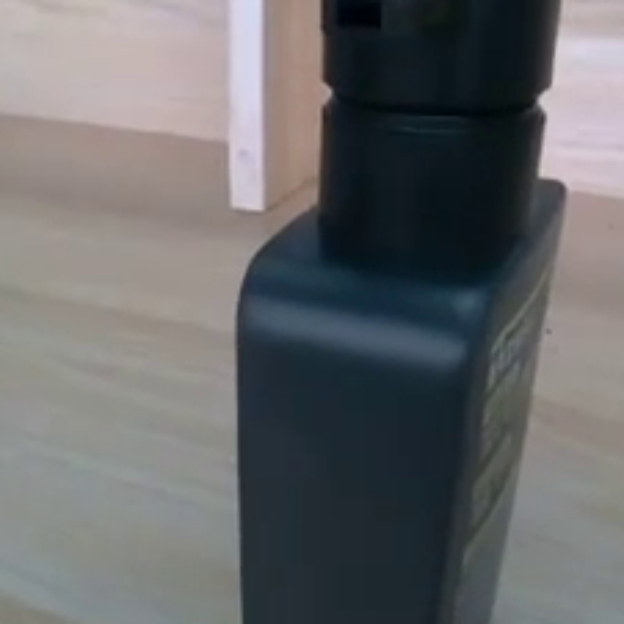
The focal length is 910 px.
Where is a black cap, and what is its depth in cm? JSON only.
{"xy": [437, 17], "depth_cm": 10.0}
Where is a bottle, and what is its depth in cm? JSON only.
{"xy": [393, 294], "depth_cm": 11.1}
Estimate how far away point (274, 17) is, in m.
0.39
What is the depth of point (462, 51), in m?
0.10
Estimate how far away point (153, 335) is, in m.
0.32
